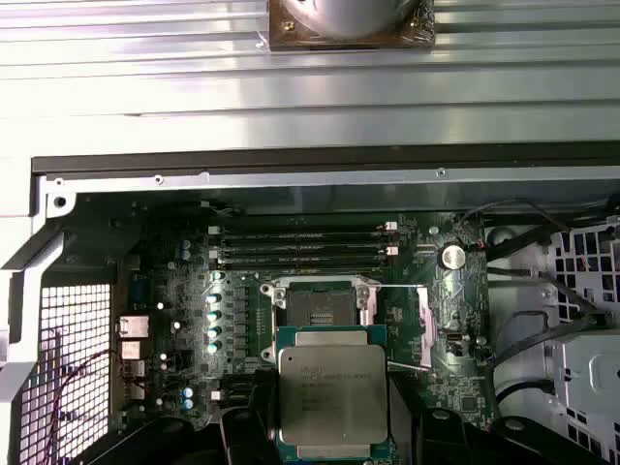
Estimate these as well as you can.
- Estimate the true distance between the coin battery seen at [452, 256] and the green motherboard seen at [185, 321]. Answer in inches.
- They're about 9.3in apart.
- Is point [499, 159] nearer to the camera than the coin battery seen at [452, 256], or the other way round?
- Point [499, 159].
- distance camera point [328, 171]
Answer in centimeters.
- The camera is 18.6cm from point [328, 171].
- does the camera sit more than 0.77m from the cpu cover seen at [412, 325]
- No
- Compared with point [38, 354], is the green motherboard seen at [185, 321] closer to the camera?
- No
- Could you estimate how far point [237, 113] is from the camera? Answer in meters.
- Roughly 0.360m.
